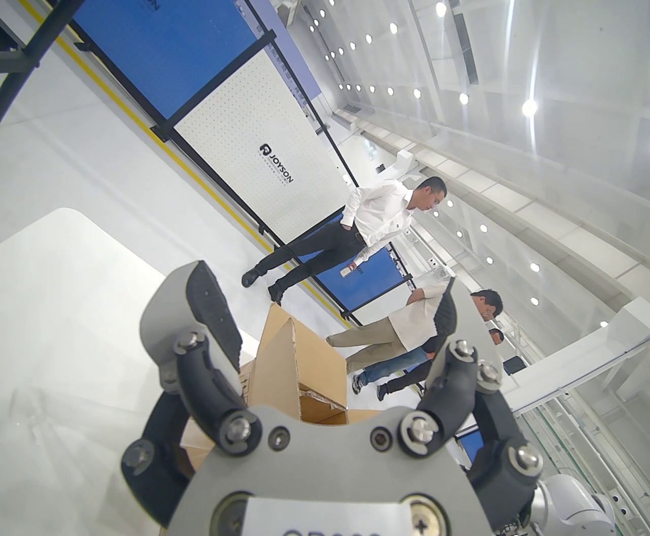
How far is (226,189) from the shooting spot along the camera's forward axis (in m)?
2.387

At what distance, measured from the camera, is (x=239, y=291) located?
1.816m

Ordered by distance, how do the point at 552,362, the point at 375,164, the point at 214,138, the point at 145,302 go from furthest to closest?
the point at 375,164 → the point at 552,362 → the point at 214,138 → the point at 145,302

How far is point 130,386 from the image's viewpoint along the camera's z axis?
36.0cm

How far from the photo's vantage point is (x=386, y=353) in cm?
237.5

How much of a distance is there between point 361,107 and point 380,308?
226.22 inches

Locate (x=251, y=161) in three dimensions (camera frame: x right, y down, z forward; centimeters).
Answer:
(-74.5, -101.1, 226.7)

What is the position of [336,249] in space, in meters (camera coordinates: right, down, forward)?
(0.060, -0.161, 2.090)

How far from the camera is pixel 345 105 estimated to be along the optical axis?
642.5 centimetres

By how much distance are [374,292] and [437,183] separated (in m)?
1.790

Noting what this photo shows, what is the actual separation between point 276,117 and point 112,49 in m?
1.330

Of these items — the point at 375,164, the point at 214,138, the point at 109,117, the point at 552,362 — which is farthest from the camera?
the point at 375,164

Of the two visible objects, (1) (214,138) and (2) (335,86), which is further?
(2) (335,86)

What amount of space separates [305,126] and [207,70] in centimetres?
88.2

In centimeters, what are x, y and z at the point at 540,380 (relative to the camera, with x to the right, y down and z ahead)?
(407.4, 220.1, 446.0)

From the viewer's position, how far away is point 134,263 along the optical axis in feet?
1.571

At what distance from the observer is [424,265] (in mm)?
6042

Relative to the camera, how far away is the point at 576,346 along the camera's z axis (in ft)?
14.248

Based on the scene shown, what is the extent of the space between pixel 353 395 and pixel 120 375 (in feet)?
8.330

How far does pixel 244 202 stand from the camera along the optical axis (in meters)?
2.489

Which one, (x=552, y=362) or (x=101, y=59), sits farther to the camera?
(x=552, y=362)

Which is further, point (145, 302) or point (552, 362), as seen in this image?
point (552, 362)

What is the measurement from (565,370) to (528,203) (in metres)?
3.248
